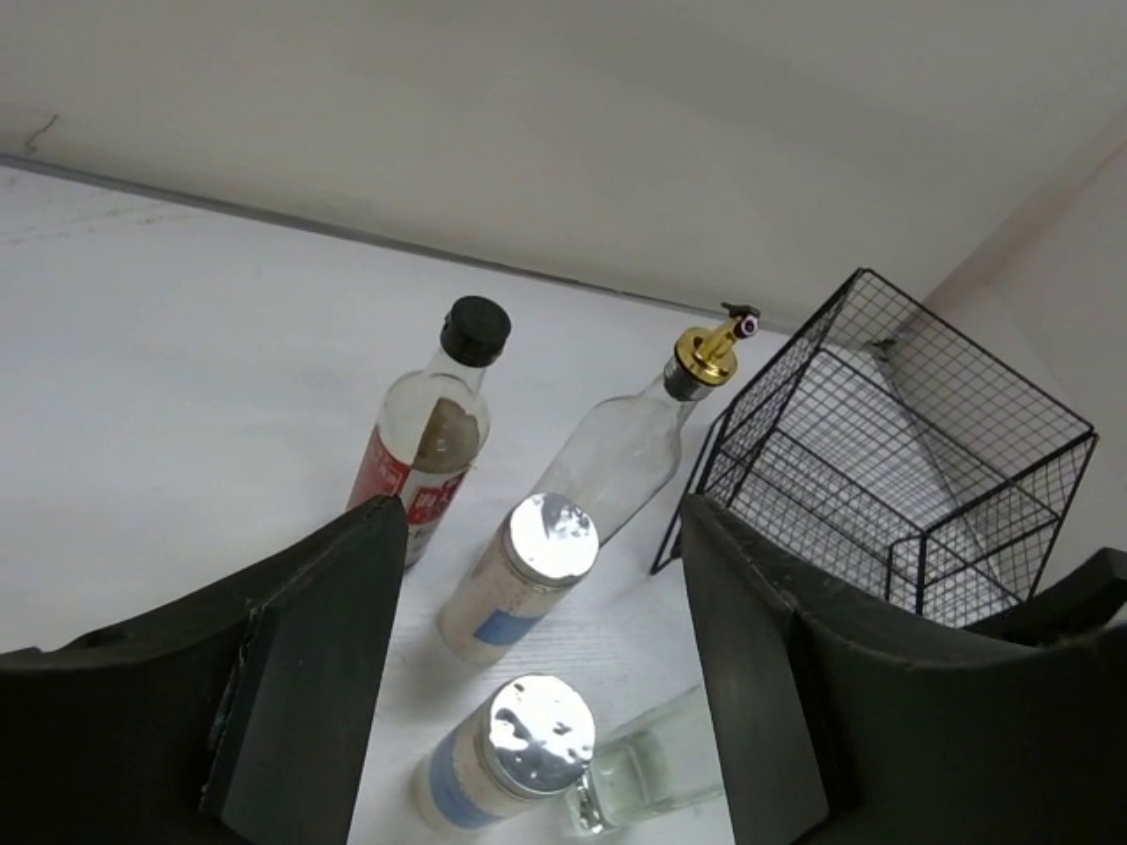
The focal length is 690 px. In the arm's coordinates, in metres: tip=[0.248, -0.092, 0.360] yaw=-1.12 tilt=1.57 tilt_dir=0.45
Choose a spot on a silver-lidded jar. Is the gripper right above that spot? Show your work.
Silver-lidded jar: at (522, 747)
Going straight down, the gripper lands at: (324, 807)
Gap right in the image ~ 0.073 m
Gap up in the image ~ 0.009 m
Image right, in the arm's axes = (cos(yaw), sin(yaw)) = (cos(-1.12), sin(-1.12)) = (0.436, -0.900)
Image up, in the arm's axes = (-sin(yaw), cos(yaw)) = (0.900, 0.436)
Move = gap right * image right + gap up * image up = 0.073 * (0.436, -0.900) + 0.009 * (0.900, 0.436) = (0.040, -0.062) m
New position = tip + move = (0.248, -0.092) + (0.040, -0.062) = (0.288, -0.154) m
Length of the move = sqrt(0.040**2 + (-0.062)**2) = 0.074 m
Lined up (within 0.02 m)? 0.074 >= 0.02, so no
